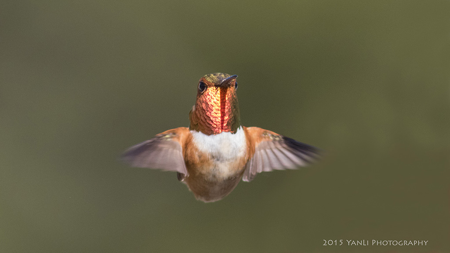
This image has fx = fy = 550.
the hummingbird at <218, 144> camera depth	233 mm
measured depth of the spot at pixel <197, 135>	236 mm
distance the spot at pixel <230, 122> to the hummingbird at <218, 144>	12 mm
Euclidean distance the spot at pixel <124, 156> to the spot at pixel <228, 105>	47 mm
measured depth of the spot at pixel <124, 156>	217 mm
